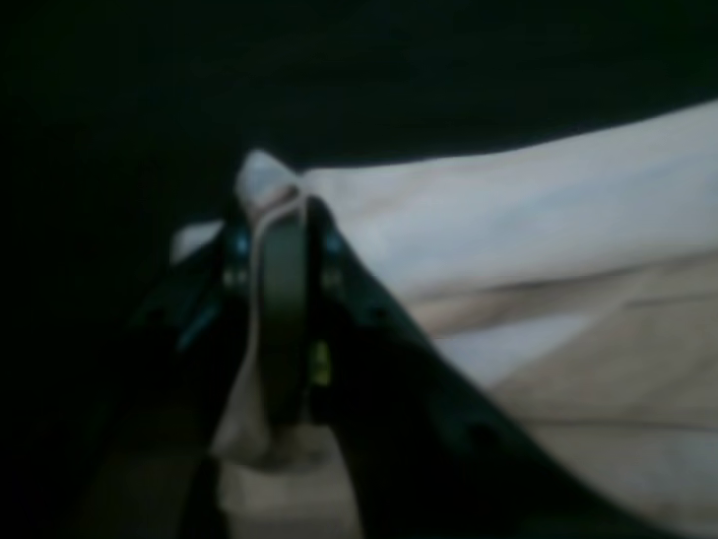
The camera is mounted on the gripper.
spatial distance pixel (544, 96) to the T-shirt at (618, 224): 5.4 cm
d(pixel (518, 241), pixel (88, 93)): 16.9 cm
the T-shirt at (618, 224) distance from viewpoint: 19.6 cm
pixel (0, 118)–pixel (689, 473) distance: 29.5 cm
range to pixel (518, 241): 18.9 cm
pixel (686, 226) depth from viewpoint: 20.4 cm
